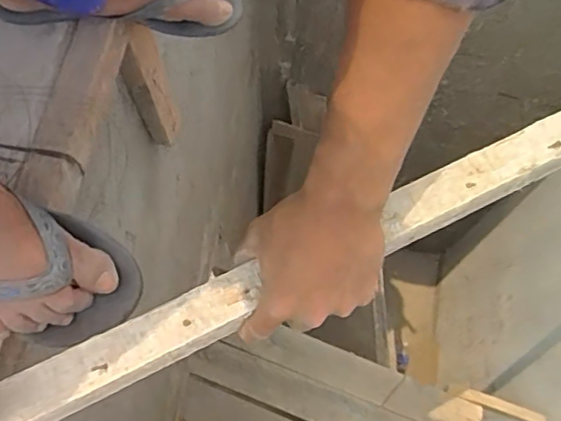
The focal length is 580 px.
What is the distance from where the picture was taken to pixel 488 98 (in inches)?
71.78

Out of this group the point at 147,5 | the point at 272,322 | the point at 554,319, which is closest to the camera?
the point at 272,322

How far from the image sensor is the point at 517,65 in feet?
5.428

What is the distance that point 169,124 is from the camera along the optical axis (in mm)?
851

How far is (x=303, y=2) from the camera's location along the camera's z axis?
1581 millimetres

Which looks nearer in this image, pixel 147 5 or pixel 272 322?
pixel 272 322

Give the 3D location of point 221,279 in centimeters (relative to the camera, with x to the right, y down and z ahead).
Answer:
(-4.4, 4.9, 44.2)

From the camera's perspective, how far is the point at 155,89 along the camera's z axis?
755 millimetres

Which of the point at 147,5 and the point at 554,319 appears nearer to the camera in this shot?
the point at 147,5

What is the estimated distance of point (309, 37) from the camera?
172.7cm

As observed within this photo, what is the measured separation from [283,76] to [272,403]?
1.045 metres

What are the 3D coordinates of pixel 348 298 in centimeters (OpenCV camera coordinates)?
(4.9, 6.1, 42.1)

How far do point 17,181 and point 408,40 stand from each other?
0.375 metres

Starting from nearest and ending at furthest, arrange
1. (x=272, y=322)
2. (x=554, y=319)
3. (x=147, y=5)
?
(x=272, y=322) → (x=147, y=5) → (x=554, y=319)

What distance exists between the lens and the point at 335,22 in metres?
1.628

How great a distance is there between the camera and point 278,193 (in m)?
2.279

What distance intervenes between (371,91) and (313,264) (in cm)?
12.6

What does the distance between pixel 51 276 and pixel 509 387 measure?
200.1 cm

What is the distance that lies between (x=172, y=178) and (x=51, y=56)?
0.526 metres

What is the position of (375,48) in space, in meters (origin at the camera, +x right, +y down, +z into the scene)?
(0.056, -0.095, 0.332)

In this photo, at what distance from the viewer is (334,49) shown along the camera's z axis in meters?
1.753

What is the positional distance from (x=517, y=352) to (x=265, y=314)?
6.432 ft
